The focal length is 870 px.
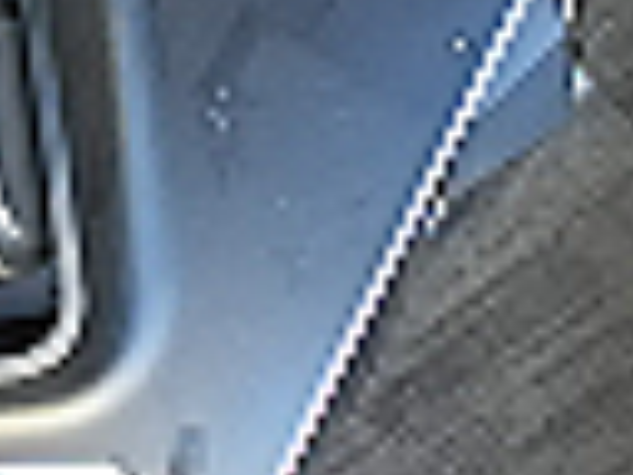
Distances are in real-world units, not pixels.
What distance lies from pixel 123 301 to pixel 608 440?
374 mm

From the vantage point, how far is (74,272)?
0.416m

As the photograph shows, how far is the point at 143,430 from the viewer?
1.377ft

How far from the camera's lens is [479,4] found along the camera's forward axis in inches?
15.39

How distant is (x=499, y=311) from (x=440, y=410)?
81mm

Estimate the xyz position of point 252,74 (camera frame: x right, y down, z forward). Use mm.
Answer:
(-31, -77, 402)

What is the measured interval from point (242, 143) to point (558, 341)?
0.314 m

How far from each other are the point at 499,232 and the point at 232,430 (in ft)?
0.875

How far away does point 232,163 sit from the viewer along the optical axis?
0.405 m

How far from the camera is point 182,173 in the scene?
40.8 centimetres

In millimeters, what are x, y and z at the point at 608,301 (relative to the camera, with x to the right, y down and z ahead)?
(191, 42, 612)

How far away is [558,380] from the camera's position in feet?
2.048

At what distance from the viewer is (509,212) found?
1.967 ft

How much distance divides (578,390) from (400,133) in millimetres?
306

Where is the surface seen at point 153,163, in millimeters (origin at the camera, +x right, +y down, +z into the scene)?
(-79, -36, 408)

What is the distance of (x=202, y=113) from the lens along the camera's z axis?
0.406 m

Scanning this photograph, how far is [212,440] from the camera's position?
416mm
